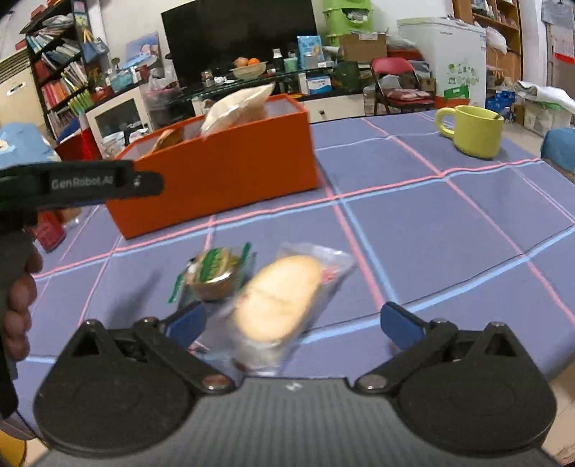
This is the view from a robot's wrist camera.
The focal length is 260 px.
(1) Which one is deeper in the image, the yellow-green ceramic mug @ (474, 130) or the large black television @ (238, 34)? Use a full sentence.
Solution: Ranking the large black television @ (238, 34) and the yellow-green ceramic mug @ (474, 130) by depth, the farther comes out as the large black television.
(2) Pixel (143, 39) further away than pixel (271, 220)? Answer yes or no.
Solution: yes
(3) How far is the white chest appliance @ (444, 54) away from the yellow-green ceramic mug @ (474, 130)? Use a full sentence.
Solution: Going straight from the white chest appliance @ (444, 54) to the yellow-green ceramic mug @ (474, 130) covers 1.6 m.
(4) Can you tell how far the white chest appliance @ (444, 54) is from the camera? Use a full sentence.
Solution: Measured from the camera, the white chest appliance @ (444, 54) is 1.3 m away.
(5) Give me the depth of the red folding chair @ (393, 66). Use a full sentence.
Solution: The camera depth at the red folding chair @ (393, 66) is 1.2 m.
